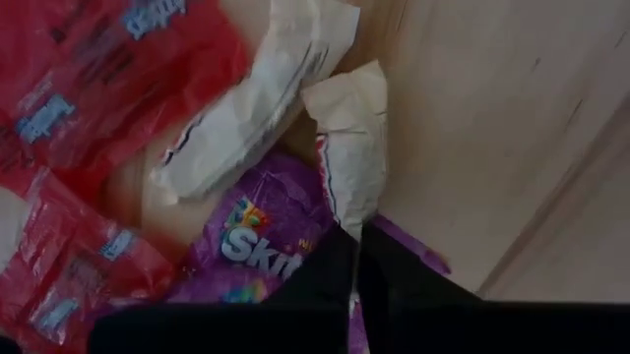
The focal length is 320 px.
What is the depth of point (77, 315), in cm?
14.0
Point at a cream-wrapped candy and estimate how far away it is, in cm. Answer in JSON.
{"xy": [346, 99], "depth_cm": 8.9}
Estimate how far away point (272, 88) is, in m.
0.096
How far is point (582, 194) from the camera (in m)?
0.105
